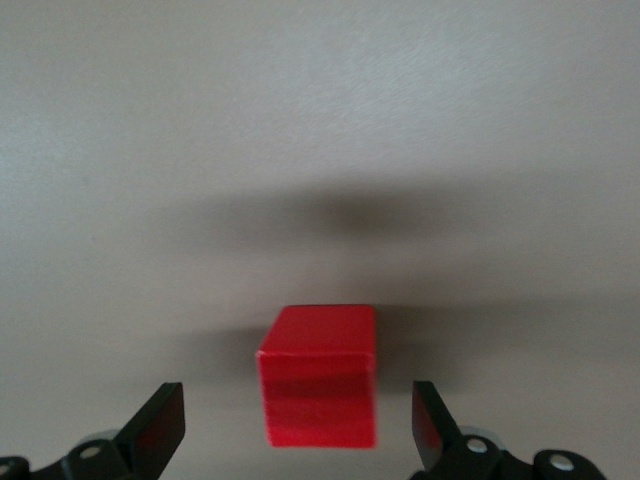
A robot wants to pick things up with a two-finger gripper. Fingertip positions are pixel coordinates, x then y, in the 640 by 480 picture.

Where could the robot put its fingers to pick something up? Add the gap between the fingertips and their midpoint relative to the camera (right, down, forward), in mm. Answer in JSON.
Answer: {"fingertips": [[251, 349], [396, 375]], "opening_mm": 73, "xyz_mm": [0, 59, 192]}

